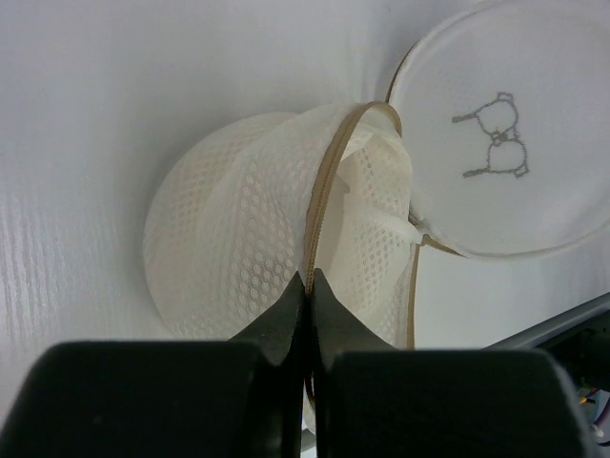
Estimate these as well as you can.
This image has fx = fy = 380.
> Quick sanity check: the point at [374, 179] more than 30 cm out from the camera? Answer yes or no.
no
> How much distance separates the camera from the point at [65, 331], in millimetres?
179 mm
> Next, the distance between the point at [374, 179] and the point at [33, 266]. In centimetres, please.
17.4 cm
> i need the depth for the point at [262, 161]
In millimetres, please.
167 mm
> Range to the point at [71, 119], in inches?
7.0 in
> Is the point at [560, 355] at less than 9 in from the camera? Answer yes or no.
no
